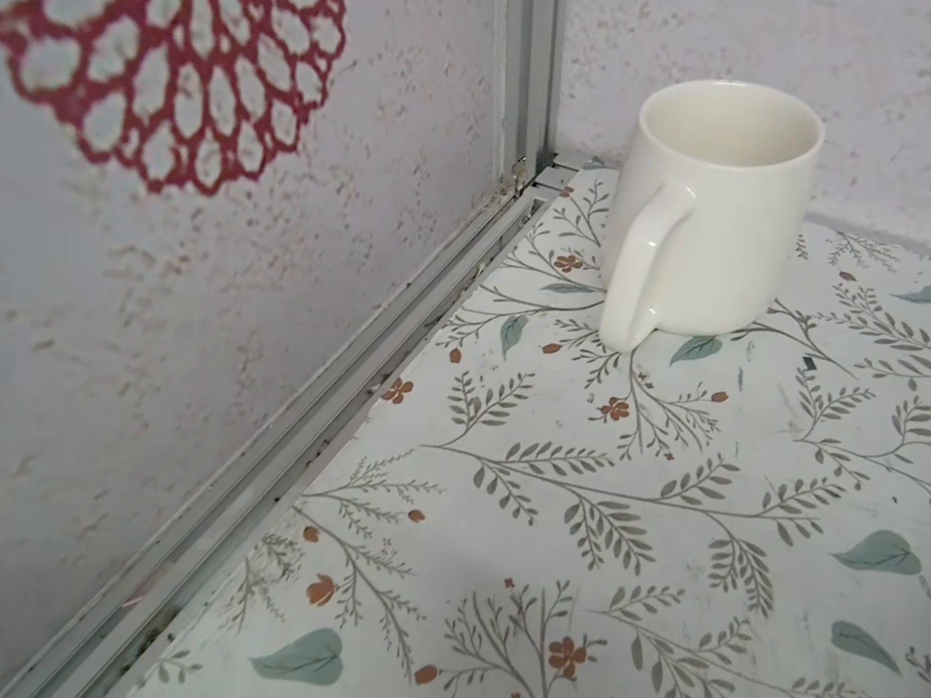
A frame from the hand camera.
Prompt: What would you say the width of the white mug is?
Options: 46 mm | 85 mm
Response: 85 mm

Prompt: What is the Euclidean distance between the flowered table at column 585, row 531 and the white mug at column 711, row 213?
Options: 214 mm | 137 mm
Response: 137 mm

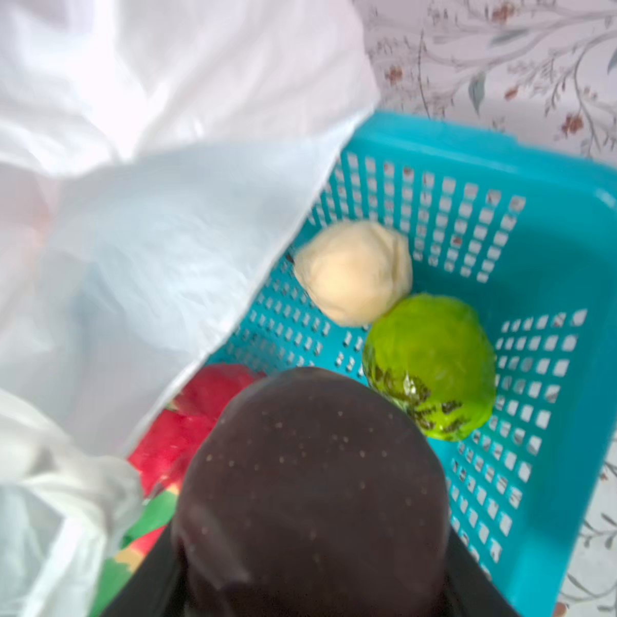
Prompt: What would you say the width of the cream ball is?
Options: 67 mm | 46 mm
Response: 67 mm

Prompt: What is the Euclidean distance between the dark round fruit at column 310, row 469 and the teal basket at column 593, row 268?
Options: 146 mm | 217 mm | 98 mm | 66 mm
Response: 146 mm

